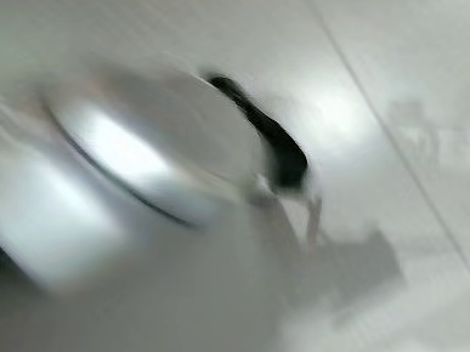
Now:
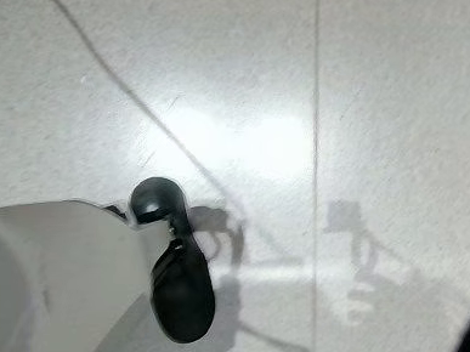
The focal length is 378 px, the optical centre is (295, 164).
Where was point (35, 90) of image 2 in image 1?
out of view
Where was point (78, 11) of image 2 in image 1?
out of view
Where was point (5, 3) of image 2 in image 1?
out of view
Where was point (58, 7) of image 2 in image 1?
out of view
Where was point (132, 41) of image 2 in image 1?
out of view
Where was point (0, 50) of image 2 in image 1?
out of view
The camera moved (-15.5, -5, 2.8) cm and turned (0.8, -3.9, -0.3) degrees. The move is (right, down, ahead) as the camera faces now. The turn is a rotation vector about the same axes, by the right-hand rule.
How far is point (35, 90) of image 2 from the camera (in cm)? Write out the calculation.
Match in image 1: out of view, so can't triangulate
Depth by eye: about 26.2 cm
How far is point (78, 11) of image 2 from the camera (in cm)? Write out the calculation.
Match in image 1: out of view, so can't triangulate
Depth by eye: about 26.4 cm
